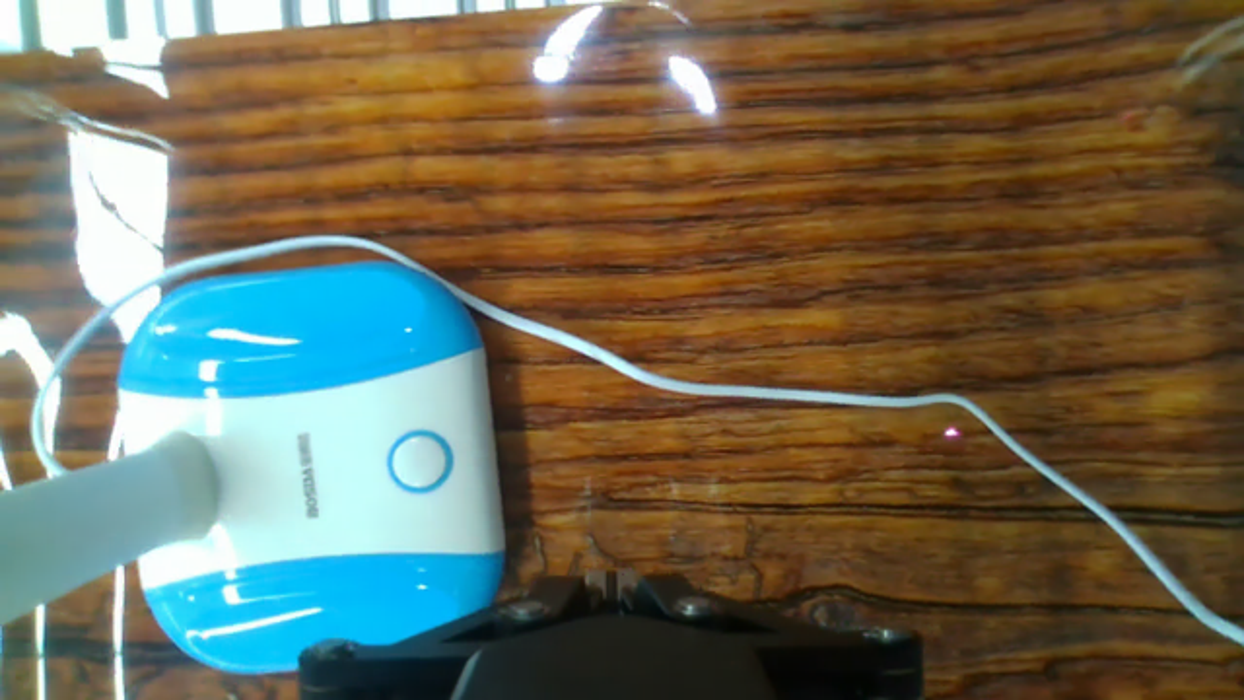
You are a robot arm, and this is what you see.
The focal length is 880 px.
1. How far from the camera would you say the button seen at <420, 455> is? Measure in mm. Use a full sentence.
From the look of it, the button seen at <420, 455> is 362 mm from the camera.
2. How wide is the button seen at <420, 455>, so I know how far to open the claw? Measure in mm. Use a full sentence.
Edge to edge, the button seen at <420, 455> spans 25 mm.
